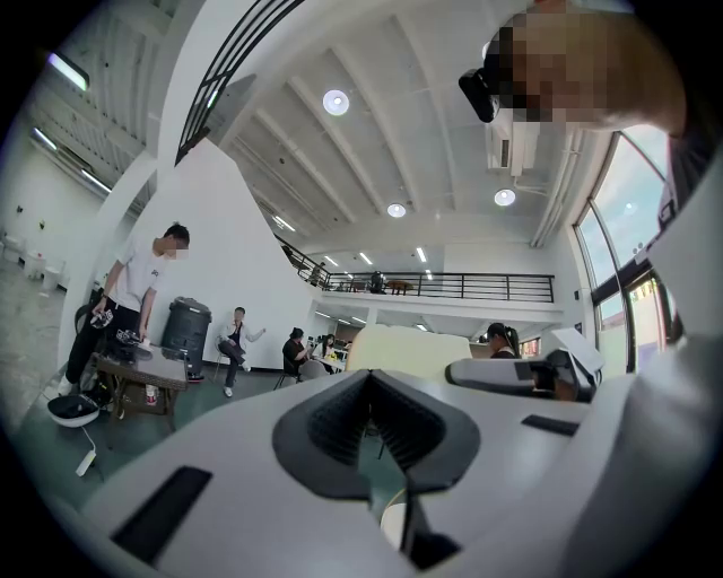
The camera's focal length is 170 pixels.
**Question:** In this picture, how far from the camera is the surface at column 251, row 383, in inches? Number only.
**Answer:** 95

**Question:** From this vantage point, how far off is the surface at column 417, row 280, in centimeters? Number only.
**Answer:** 574

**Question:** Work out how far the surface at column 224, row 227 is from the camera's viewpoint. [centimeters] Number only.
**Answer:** 238

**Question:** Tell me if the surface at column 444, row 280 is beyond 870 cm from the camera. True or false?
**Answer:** false

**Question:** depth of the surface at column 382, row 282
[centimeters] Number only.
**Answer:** 610

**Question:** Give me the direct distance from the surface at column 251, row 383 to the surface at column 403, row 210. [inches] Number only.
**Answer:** 208

